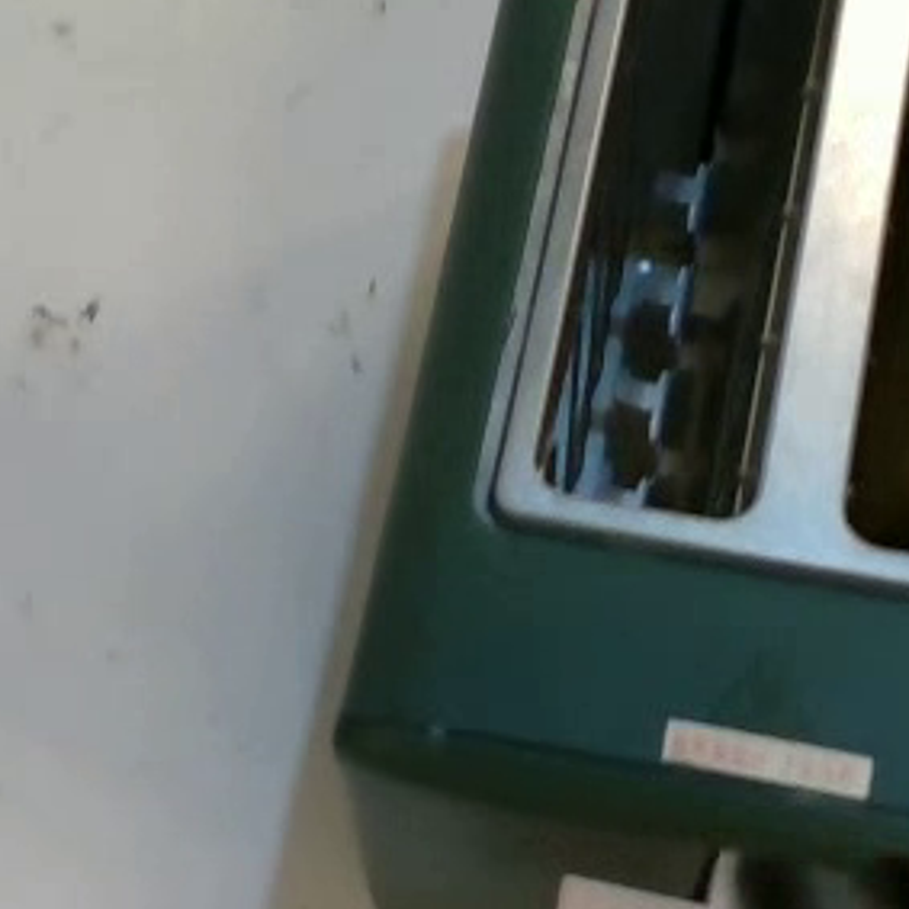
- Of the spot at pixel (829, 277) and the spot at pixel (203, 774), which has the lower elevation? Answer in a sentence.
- It's the spot at pixel (203, 774).
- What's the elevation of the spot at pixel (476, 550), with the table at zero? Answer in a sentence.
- Its height is 157 millimetres.
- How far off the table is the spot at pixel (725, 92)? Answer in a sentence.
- It's 84 millimetres up.
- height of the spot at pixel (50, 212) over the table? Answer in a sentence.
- Its height is 0 millimetres.
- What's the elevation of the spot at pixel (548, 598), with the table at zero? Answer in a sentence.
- Its height is 157 millimetres.
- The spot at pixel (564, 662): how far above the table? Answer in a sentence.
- It's 157 millimetres up.
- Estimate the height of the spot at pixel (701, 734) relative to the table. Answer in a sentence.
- It's 157 millimetres up.
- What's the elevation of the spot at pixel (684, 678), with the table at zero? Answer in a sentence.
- Its height is 157 millimetres.
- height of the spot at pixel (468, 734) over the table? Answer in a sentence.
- It's 156 millimetres up.
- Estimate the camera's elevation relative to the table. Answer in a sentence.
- It's 427 millimetres up.
